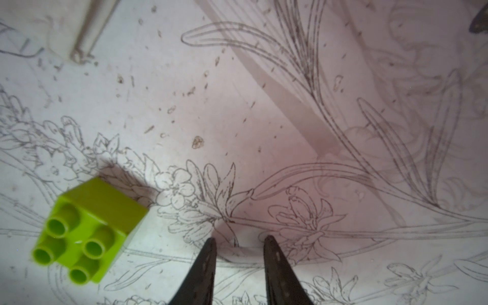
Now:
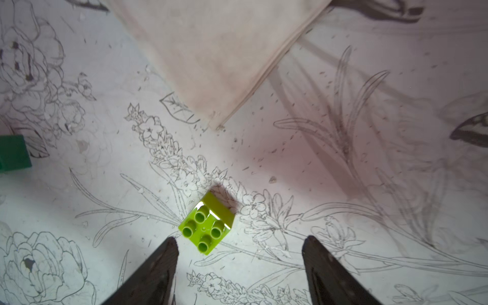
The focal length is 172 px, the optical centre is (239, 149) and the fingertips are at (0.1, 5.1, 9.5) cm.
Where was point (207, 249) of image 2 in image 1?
[87, 279]
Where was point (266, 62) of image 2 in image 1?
out of view
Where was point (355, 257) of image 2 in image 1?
[334, 239]
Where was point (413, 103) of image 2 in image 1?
out of view
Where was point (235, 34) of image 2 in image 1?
out of view
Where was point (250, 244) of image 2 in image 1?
[181, 248]
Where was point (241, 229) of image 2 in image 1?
[163, 227]
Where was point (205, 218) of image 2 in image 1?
[68, 226]
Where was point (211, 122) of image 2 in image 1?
[52, 41]
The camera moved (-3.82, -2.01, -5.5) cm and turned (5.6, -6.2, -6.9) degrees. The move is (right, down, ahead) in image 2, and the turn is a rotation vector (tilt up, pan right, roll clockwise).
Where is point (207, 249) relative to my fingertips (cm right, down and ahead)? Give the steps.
In image 1: (87, 279)
Lens distortion: small
Corrected for the turn = (87, 279) rotated by (-5.6, 6.2, 6.9) degrees = (93, 275)
Disparity in x = 93 − 207 = -114 px
Pixels from centre = 93 − 239 = -146 px
Depth = (focal length × move right − pixels from centre × move ahead) ÷ disparity = (172 × (-3.82) − (-146) × (-5.5)) ÷ (-114) = (-657.04 − 803) ÷ (-114) = -1460.04 ÷ (-114) = 12.8 cm
Right of the camera ≈ -2.4 cm
Down from the camera ≈ 7.0 cm
Offset = (right, down, depth) − fingertips = (-2.4, 7.0, 12.8) − (0.1, 5.1, 9.5) = (-2.5, 1.9, 3.3) cm
Between the fingers? no
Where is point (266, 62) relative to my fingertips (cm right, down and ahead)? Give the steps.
In image 1: out of view, so can't triangulate
Estimated depth ≈ 12.2 cm
Right of the camera ≈ 1.9 cm
Down from the camera ≈ -5.7 cm
Offset = (right, down, depth) − fingertips = (1.9, -5.7, 12.2) − (0.1, 5.1, 9.5) = (1.8, -10.8, 2.7) cm
Between the fingers? no
